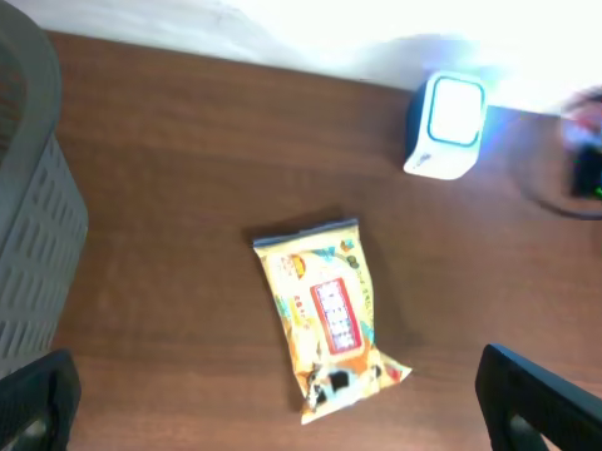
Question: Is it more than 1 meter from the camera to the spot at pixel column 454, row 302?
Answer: No.

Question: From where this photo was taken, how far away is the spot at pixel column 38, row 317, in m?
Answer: About 0.351 meters.

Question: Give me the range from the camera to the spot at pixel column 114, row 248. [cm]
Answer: About 48.5 centimeters.

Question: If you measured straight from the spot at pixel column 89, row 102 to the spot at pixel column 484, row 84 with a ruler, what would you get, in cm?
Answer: About 53.4 centimeters.

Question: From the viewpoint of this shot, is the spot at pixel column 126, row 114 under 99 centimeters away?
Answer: Yes.

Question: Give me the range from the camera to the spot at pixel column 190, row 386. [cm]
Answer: About 46.3 centimeters.

